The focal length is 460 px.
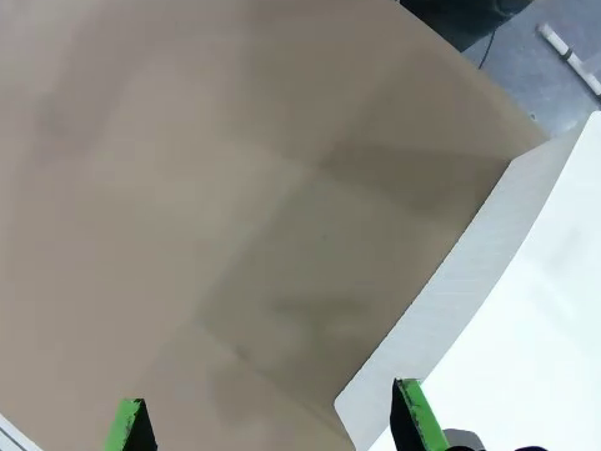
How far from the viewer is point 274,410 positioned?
38.8 centimetres

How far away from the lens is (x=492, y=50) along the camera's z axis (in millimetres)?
1105

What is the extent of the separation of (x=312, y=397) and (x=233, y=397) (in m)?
0.073

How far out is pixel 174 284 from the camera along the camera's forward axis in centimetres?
39.7

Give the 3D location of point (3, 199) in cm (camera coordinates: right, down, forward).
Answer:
(-31.4, -3.3, 41.2)

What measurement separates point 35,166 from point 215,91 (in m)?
0.202

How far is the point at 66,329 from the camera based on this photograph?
39.9cm

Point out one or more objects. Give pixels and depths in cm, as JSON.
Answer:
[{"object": "white block", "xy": [550, 305], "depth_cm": 32.1}]

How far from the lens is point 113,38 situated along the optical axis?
0.420 meters

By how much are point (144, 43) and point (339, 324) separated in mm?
332

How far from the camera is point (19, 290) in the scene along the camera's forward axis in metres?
0.404

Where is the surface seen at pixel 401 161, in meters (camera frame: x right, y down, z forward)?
(0.091, -0.058, 0.402)

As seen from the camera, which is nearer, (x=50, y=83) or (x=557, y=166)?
(x=557, y=166)

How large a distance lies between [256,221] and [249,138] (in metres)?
0.077

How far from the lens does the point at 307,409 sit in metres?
0.387

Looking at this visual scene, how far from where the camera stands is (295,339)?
392 millimetres
